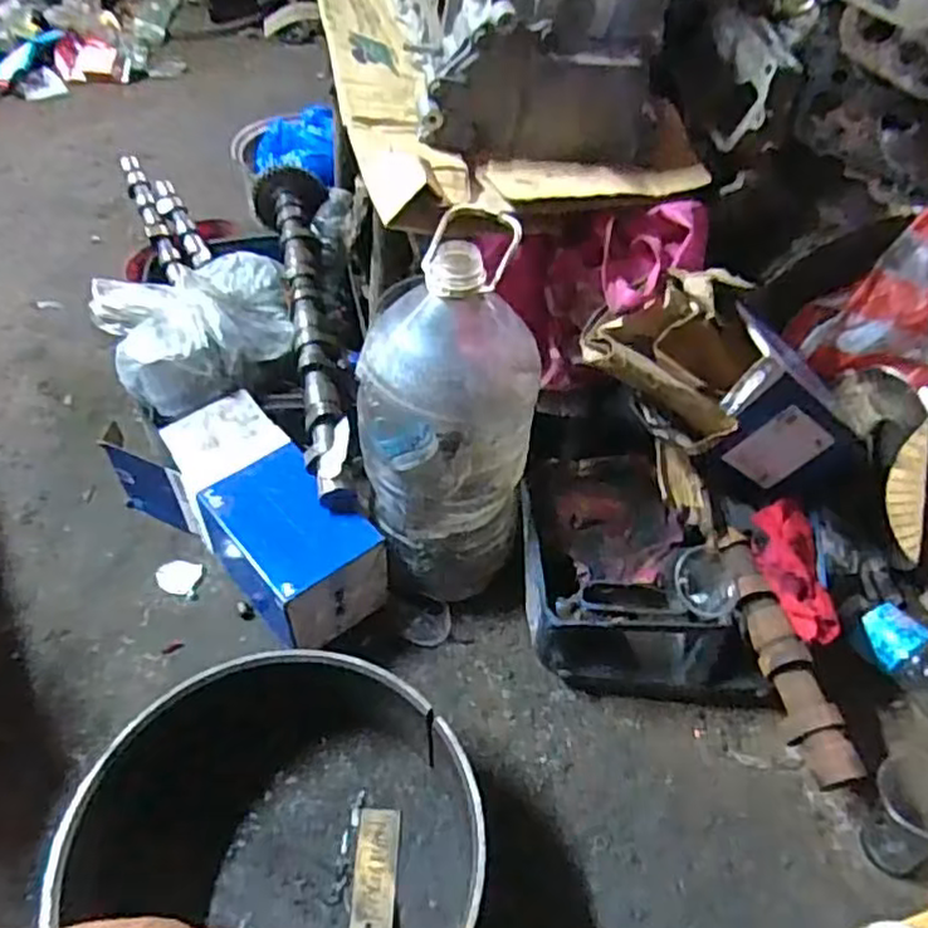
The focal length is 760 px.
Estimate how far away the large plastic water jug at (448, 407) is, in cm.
73.7
